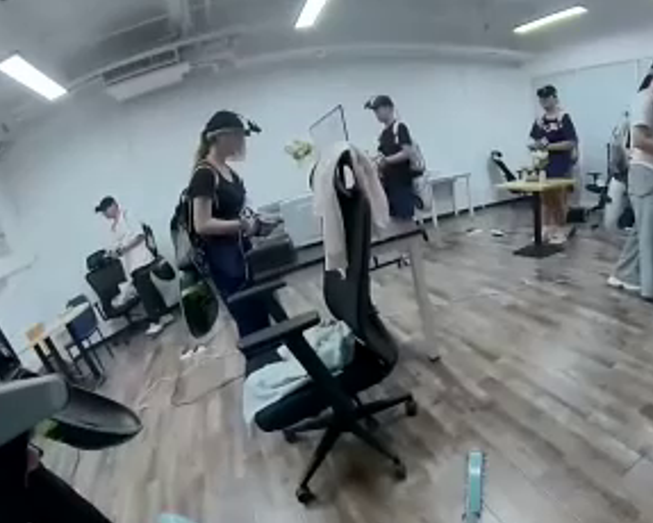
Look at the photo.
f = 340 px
Query: Estimate depth: the spot at pixel 426,405. Report lengths in meters. No need to be exact. Answer in JSON.
Result: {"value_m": 1.5}
Query: Estimate depth: the spot at pixel 215,167. Report lengths in meters. No need to be exact. Answer in JSON.
Result: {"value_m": 1.9}
Query: Estimate depth: the spot at pixel 383,271. Report lengths in meters. No need to be exact. Answer in JSON.
Result: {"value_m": 3.8}
